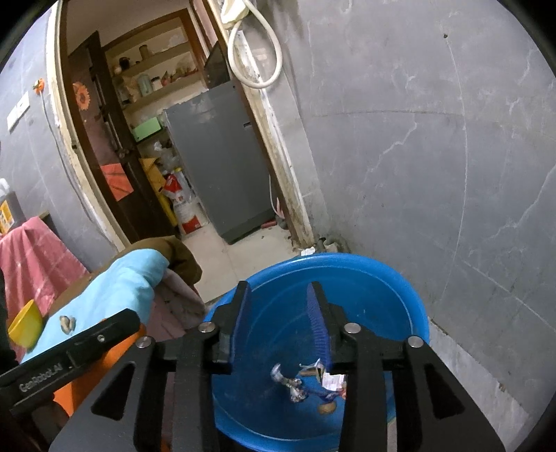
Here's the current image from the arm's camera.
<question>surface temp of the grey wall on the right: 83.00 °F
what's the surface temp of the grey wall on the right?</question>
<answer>The grey wall on the right has a surface temp of 83.00 °F.</answer>
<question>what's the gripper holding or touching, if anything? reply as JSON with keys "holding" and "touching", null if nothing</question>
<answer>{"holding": null, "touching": null}</answer>
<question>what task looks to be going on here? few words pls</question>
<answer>picking up or sorting small items in a tub</answer>
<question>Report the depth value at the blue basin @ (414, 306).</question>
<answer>About 178 millimeters.</answer>
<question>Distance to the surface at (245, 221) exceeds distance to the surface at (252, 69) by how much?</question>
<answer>About 660 millimeters.</answer>
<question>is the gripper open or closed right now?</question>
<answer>open</answer>
